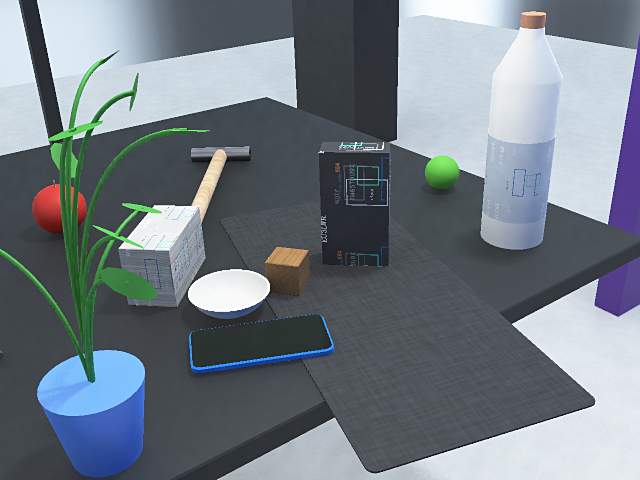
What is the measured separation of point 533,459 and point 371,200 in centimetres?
95.9

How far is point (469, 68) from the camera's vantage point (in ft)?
15.86

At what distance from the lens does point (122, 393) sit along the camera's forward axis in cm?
60.3

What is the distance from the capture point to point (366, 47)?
127.26 inches

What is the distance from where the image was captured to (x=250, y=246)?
1.02 metres

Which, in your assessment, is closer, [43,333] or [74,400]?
[74,400]

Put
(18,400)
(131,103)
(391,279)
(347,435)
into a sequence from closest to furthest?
1. (131,103)
2. (347,435)
3. (18,400)
4. (391,279)

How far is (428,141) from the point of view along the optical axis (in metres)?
3.52

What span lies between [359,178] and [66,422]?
46.6cm

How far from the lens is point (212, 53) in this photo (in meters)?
5.55

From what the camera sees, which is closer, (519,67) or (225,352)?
(225,352)

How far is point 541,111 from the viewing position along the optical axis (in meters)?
0.90

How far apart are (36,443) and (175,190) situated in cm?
61.6

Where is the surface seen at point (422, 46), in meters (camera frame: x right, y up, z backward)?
(0.802, 1.514, -5.519)

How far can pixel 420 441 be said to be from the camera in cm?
65.3

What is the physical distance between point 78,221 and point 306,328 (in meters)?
0.45

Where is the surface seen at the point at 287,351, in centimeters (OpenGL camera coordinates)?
(-3.6, -12.2, -77.1)

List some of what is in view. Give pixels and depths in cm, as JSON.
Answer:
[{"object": "phone", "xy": [259, 343], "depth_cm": 78.7}, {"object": "box", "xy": [355, 203], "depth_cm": 91.3}]
